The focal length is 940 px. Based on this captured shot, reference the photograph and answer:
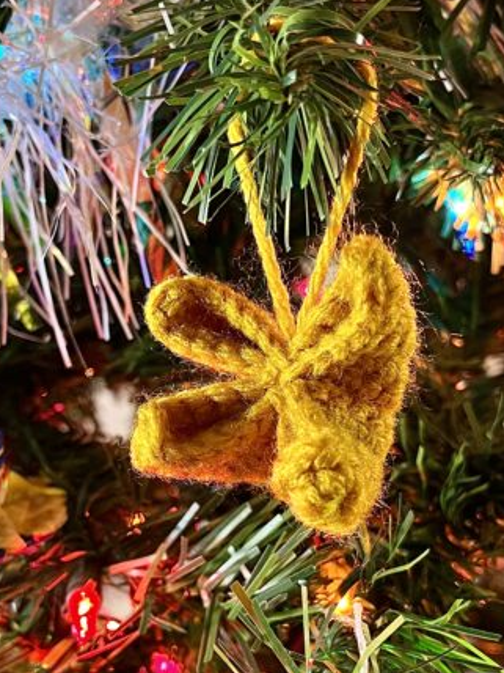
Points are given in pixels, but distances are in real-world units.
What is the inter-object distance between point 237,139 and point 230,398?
0.23 ft

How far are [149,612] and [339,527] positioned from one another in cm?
19

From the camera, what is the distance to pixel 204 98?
0.26 m

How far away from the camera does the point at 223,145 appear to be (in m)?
0.27

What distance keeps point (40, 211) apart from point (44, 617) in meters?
0.21

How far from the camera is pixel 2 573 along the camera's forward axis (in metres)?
0.48

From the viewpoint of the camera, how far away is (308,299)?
0.26 metres

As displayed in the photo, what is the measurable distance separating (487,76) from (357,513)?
20cm

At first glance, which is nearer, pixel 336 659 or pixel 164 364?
pixel 336 659

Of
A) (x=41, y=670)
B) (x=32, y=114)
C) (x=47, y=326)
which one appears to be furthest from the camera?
(x=47, y=326)

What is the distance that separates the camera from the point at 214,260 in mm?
447

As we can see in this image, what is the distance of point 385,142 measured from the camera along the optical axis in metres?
0.27

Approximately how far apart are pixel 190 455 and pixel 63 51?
151 mm

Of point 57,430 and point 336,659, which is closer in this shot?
point 336,659

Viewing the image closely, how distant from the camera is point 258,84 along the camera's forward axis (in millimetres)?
238

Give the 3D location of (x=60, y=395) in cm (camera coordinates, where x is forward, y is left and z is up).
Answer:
(51, 11, -3)

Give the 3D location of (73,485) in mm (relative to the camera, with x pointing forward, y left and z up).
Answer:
(490, 95, -79)

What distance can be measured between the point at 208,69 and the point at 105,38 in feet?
0.25

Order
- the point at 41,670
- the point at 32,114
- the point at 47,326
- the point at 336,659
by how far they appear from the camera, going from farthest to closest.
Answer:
the point at 47,326 → the point at 41,670 → the point at 32,114 → the point at 336,659

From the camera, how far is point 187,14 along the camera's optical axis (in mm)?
267

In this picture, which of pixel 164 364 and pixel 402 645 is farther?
pixel 164 364

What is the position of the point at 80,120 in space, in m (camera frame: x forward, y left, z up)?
(0.34, 0.06, 0.08)

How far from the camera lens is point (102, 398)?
563 mm
